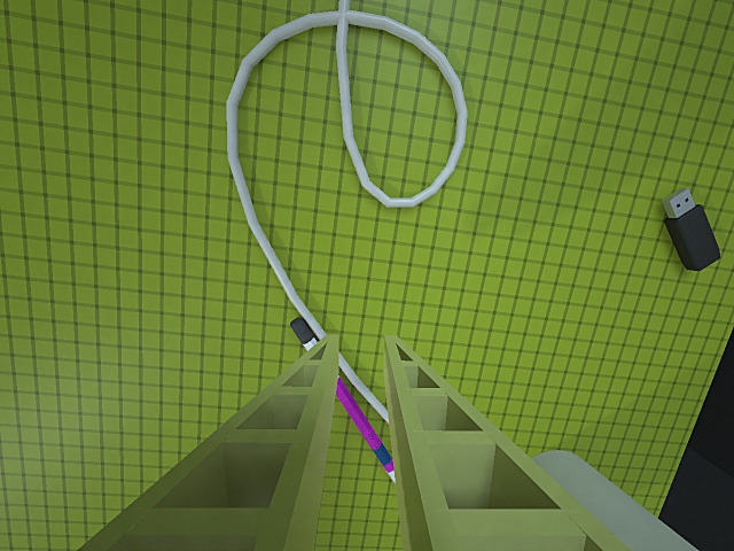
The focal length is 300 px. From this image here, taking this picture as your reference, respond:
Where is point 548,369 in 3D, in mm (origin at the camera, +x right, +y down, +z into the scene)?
(115, 59, 187)

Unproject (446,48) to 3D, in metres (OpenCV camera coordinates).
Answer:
(0.040, -0.113, 0.147)

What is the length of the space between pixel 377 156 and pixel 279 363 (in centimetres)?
12.9

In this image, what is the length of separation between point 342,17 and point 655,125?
0.573 ft

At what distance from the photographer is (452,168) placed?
0.153 metres

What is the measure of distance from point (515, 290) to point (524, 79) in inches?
4.43

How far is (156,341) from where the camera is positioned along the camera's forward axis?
0.166 meters

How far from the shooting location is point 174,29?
0.137 m

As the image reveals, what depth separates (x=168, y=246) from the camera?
0.156 metres

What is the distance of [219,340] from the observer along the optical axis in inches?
6.64

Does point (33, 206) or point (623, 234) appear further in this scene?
point (623, 234)

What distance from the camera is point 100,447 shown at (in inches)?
6.96

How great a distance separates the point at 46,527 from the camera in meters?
0.185

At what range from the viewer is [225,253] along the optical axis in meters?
0.159

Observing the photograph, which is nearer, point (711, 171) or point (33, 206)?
point (33, 206)

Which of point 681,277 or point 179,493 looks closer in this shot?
point 179,493

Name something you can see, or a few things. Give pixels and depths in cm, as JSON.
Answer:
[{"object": "cup", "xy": [610, 504], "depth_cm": 15.5}, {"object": "plug", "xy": [690, 231], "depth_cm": 16.6}, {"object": "pencil", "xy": [349, 403], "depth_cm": 17.4}]

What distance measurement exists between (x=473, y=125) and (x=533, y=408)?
0.177 m
